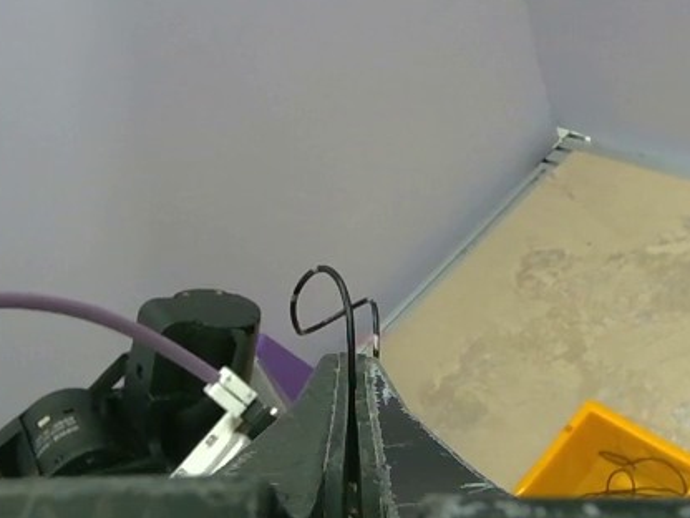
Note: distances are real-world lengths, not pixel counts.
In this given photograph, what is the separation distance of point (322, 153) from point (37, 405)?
1.530 feet

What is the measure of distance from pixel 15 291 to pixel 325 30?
41.5cm

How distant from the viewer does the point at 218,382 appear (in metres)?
0.318

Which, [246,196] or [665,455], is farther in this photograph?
[246,196]

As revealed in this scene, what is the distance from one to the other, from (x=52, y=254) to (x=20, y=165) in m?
0.090

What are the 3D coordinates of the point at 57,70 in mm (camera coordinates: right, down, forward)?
(-253, -165, 584)

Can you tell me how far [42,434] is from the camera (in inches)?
14.21

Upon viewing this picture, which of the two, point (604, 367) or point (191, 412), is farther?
point (604, 367)

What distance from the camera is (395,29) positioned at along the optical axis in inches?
30.21

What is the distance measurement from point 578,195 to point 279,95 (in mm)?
417

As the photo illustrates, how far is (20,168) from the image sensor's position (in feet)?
1.950

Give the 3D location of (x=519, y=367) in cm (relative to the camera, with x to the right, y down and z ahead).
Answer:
(19.5, 12.1, 71.7)

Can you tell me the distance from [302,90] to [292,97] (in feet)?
0.049

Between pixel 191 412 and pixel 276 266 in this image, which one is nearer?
pixel 191 412

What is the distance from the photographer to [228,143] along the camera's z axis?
699 mm

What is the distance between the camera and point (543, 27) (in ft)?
2.853

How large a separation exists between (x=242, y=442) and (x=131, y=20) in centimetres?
45.7

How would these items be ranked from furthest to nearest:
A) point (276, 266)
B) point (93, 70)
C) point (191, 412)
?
point (276, 266) → point (93, 70) → point (191, 412)

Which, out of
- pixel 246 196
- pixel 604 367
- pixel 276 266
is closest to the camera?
pixel 604 367

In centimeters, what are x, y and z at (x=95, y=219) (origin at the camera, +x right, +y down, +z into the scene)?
(-24.5, -3.8, 64.7)

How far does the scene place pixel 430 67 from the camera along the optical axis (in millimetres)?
816

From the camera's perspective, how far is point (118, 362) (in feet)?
1.342

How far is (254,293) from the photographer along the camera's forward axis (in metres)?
0.783
